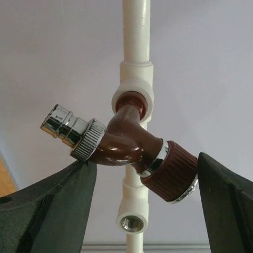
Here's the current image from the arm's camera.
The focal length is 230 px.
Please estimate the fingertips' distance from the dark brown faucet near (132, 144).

1.9 cm

